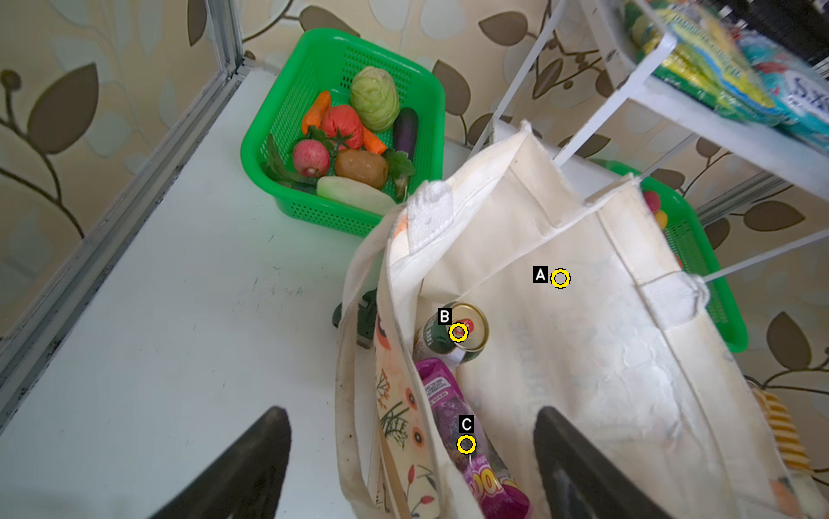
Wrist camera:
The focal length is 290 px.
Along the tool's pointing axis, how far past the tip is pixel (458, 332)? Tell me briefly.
Looks like 19.0 centimetres.
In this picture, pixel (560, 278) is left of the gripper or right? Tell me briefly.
Right, no doubt.
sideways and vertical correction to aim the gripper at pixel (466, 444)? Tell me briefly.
Just 4.5 centimetres to the right and 14.2 centimetres down.
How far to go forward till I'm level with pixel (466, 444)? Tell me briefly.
It's 8.5 centimetres.
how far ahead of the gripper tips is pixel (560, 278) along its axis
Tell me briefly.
Something like 18.4 centimetres.
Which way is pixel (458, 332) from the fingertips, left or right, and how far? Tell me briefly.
Approximately 5.2 centimetres to the right.
